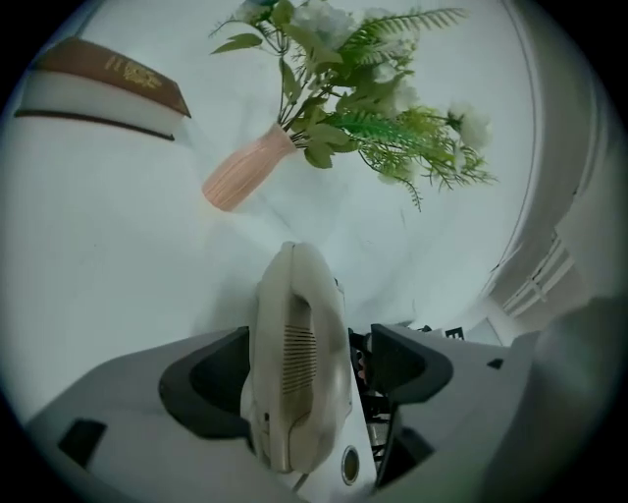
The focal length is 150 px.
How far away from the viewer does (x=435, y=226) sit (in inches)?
18.23

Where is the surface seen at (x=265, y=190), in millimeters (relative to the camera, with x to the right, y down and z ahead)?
(-109, -146, 323)

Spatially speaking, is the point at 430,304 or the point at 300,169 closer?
the point at 300,169

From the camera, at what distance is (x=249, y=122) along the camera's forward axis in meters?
0.225

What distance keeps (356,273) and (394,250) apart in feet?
0.562

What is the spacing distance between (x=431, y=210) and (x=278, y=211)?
1.625 ft

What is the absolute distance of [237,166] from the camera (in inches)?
6.10

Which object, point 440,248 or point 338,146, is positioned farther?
point 440,248

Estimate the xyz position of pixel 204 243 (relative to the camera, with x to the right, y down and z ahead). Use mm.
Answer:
(-121, -10, 146)

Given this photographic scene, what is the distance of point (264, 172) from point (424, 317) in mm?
1691

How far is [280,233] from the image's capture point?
333mm

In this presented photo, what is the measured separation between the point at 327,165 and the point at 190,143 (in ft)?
0.814

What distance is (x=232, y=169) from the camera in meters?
0.156

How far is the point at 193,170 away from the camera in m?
0.171

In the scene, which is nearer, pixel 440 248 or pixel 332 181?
pixel 332 181

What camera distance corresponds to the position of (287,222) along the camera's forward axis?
0.387m

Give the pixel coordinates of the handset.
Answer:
(293, 343)

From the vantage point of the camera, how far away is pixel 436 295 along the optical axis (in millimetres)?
872
